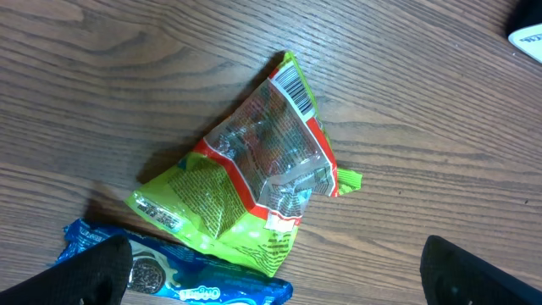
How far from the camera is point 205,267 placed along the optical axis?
0.772 ft

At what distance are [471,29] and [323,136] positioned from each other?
165mm

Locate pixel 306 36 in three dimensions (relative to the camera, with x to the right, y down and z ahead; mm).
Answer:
(26, -89, 208)

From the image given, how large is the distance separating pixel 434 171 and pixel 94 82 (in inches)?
11.97

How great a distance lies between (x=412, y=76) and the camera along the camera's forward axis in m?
0.23

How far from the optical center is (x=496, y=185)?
289 millimetres

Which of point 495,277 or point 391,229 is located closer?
point 495,277

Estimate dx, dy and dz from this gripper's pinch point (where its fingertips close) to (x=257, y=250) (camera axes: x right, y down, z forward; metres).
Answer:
(-0.011, 0.044, 0.125)

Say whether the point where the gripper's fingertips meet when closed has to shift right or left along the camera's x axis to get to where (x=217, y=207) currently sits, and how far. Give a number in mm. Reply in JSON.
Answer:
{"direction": "left", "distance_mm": 39}

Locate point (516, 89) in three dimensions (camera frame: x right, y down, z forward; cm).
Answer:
(22.7, -6.0, 25.4)

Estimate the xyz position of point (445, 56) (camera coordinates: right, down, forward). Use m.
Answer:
(0.147, -0.083, 0.232)

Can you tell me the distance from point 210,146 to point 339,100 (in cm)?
11.1

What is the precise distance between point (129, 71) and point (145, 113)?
3.1cm

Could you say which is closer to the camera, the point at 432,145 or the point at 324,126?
the point at 324,126

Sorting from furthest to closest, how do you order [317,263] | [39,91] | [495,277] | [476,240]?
[476,240] → [317,263] → [39,91] → [495,277]

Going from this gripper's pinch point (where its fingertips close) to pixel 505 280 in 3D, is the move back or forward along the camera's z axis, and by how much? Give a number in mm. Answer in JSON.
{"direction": "back", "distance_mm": 32}

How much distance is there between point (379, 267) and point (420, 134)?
0.492ft

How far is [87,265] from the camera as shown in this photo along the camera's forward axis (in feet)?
0.24

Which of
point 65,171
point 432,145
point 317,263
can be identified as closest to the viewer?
point 65,171

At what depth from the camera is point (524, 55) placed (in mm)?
244

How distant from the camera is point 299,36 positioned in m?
0.21

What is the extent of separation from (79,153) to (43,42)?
0.08 m

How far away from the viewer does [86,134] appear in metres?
0.20

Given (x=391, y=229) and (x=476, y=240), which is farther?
(x=476, y=240)

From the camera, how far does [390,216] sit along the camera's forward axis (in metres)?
0.28

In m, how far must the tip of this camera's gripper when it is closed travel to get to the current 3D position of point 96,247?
0.05

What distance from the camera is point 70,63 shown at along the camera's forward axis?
0.616 feet
